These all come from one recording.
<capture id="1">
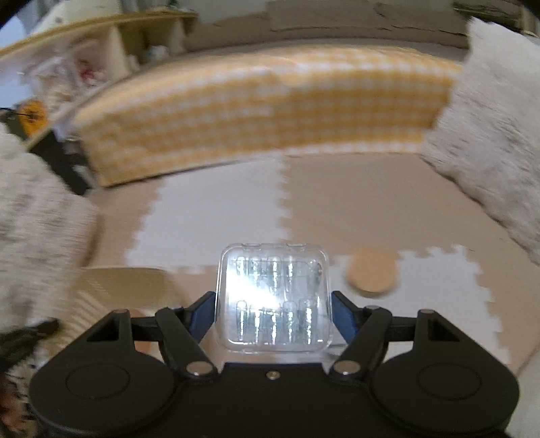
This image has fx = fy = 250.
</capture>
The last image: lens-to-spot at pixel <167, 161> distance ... 54.7 cm
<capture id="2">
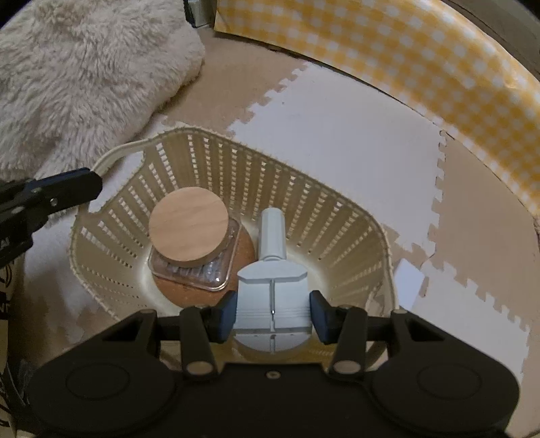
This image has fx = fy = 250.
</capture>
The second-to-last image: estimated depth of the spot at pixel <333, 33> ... 104.4 cm
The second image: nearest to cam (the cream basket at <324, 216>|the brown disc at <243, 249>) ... The cream basket
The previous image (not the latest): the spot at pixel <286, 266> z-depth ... 14.4 cm
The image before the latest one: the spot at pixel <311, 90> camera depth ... 40.1 cm
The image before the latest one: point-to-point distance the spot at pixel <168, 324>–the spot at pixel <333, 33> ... 154.6 cm
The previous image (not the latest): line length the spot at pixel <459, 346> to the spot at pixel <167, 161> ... 62.0 cm
